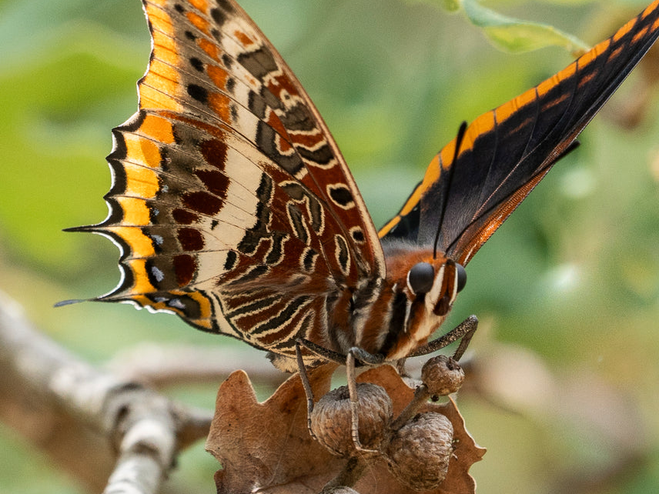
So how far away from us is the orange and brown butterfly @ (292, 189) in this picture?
7.8 inches.
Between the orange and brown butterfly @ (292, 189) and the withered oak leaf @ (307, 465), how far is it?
1.7 inches.
